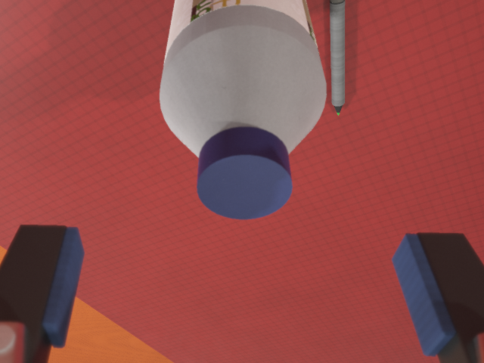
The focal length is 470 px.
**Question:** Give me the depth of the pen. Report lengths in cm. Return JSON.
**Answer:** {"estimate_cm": 26.8}

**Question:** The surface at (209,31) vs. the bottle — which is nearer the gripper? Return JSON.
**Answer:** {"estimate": "bottle"}

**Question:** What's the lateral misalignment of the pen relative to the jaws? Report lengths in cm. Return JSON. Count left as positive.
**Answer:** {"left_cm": -7.1}

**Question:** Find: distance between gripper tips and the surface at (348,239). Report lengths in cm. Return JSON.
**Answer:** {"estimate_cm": 33.3}

